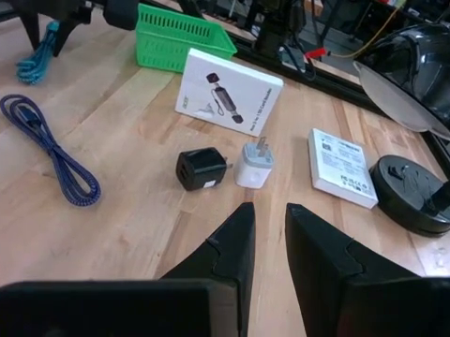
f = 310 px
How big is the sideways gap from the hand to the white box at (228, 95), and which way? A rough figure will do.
3 centimeters left
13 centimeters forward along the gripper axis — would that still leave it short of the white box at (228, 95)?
Yes
